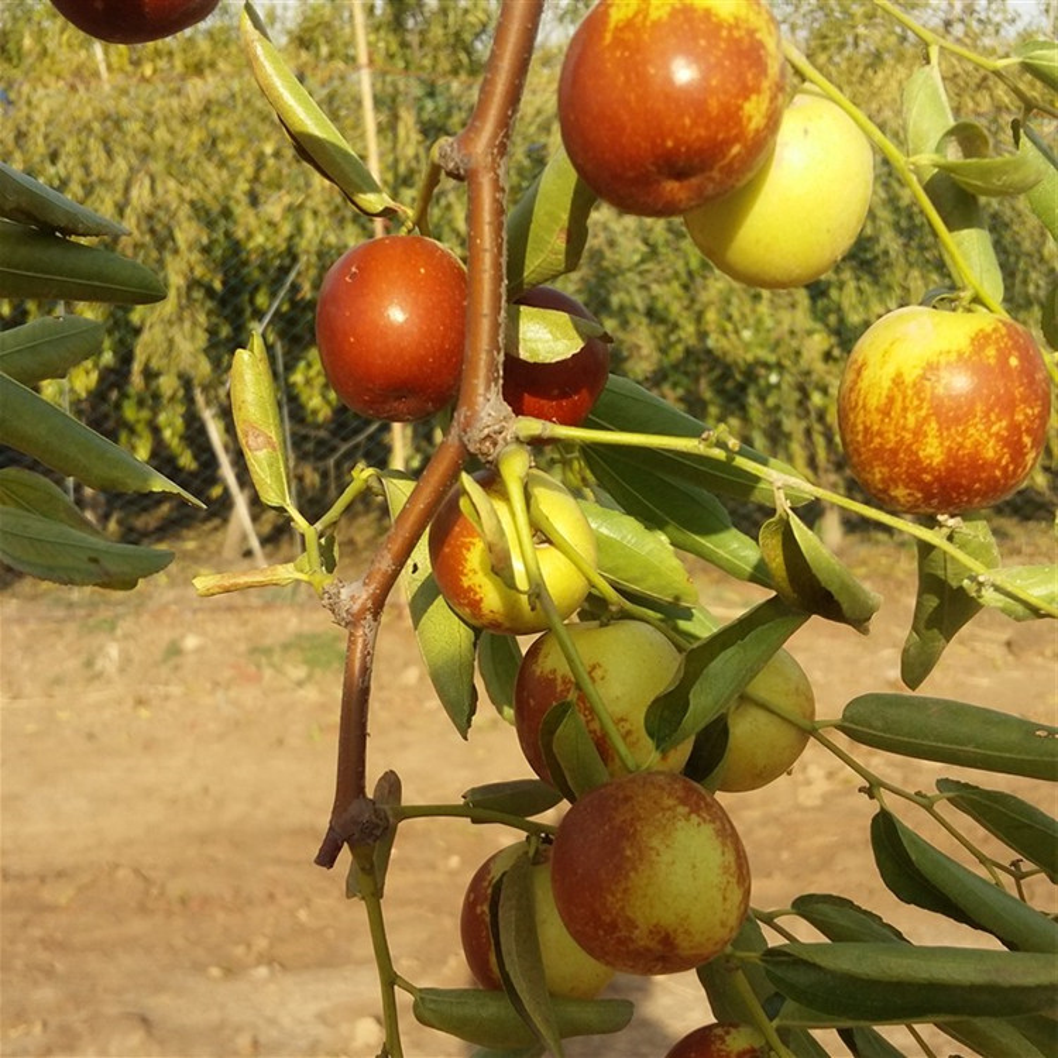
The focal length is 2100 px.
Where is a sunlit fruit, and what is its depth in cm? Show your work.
Position in the image: (649, 873)
Edges: (597, 786), (703, 961)
Size in pixels = sqrt((703 - 597)^2 + (961 - 786)^2) = 205 px
Physical size: about 3.2 cm
Distance from the camera = focal length * physical size / size in pixels = 2100 * 3.2 / 205 = 32.8 cm
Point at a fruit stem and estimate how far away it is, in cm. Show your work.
Position in the image: (550, 607)
Edges: (500, 457), (627, 770)
Size in pixels = sqrt((627 - 500)^2 + (770 - 457)^2) = 338 px
Physical size: about 5.3 cm
Distance from the camera = focal length * physical size / size in pixels = 2100 * 5.3 / 338 = 32.9 cm
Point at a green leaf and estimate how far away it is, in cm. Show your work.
Position in the image: (435, 621)
Edges: (390, 471), (466, 737)
Size in pixels = sqrt((466 - 390)^2 + (737 - 471)^2) = 277 px
Physical size: about 5.3 cm
Distance from the camera = focal length * physical size / size in pixels = 2100 * 5.3 / 277 = 40.2 cm
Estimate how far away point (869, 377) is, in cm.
35.4
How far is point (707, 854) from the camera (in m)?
0.330
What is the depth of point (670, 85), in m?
0.310
